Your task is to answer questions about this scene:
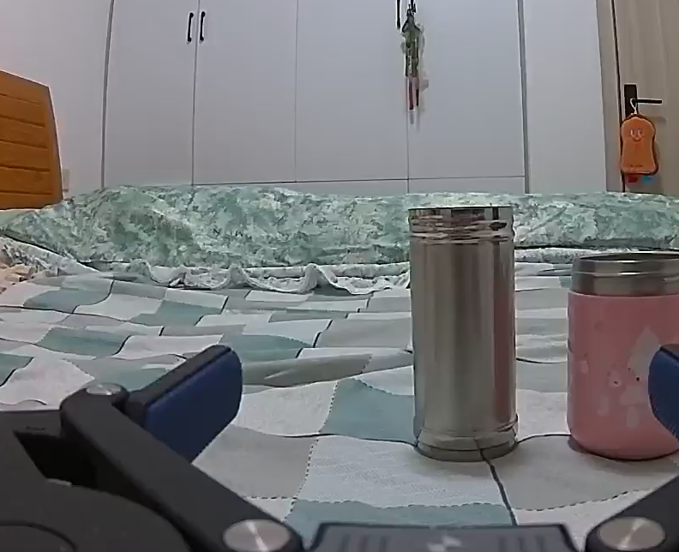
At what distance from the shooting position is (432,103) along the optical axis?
2.259m

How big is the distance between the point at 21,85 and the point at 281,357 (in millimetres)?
1793

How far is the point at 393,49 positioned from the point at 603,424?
2.147m

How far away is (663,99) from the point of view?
6.875 ft

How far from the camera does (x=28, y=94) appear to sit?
1.951 m

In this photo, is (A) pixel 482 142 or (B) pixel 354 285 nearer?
(B) pixel 354 285

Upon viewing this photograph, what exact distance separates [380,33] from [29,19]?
4.297 ft

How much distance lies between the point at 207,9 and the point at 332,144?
772 millimetres

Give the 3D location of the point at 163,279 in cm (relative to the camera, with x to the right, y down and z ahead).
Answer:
(-30.8, 1.2, 109.3)

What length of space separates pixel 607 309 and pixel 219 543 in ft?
0.984

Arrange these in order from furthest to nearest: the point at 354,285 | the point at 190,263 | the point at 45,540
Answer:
the point at 190,263 → the point at 354,285 → the point at 45,540

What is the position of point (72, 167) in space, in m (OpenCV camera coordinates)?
(-1.049, -0.384, 2.322)

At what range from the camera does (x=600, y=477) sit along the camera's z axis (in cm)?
30.2

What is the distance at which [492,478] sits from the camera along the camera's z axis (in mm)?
317

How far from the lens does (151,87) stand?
246.8 cm

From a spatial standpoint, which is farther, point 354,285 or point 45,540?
point 354,285

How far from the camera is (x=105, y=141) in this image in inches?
99.47

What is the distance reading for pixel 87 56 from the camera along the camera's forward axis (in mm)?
2349

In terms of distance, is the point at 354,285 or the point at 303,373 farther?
the point at 354,285

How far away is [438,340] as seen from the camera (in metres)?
0.359

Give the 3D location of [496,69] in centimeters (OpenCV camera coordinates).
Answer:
(56.4, -75.2, 220.2)

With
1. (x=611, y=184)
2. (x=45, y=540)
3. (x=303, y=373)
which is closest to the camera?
(x=45, y=540)

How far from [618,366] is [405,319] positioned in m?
0.462
